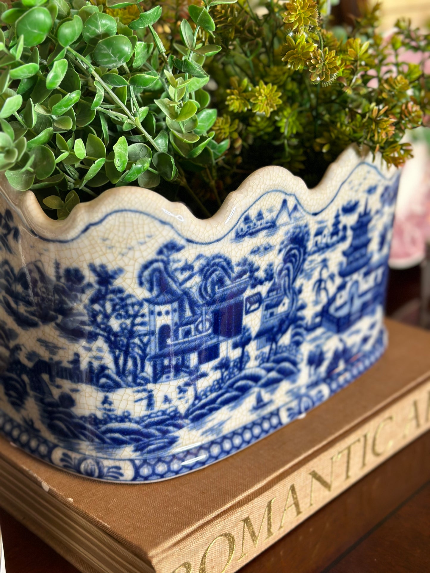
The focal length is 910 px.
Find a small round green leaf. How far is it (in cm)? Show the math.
Pixel: (34, 26)
Endpoints: (24, 45), (45, 8)
Size in pixels = sqrt((45 - 24)**2 + (45 - 8)**2) = 43 px
Actual size ~ 2.0 cm
Distance from the camera = focal length * actual size / size in pixels = 910 * 2.0 / 43 = 42.3 cm
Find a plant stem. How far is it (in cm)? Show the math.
Pixel: (112, 95)
Endpoints: (69, 46), (160, 150)
Size in pixels = sqrt((160 - 69)**2 + (150 - 46)**2) = 138 px
Actual size ~ 6.8 cm
Distance from the camera = focal length * actual size / size in pixels = 910 * 6.8 / 138 = 44.8 cm
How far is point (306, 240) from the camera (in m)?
0.527
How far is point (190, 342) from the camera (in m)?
0.486
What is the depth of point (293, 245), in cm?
51.9
